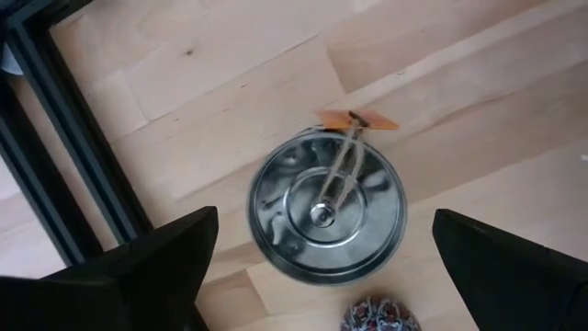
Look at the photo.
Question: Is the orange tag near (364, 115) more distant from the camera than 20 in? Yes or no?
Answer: No

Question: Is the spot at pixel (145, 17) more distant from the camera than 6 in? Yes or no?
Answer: Yes

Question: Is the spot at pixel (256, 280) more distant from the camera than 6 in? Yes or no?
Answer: Yes

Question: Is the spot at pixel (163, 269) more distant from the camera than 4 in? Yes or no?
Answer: No

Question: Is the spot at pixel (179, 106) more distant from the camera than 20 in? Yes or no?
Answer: No

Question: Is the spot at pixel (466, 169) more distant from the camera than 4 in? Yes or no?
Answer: Yes

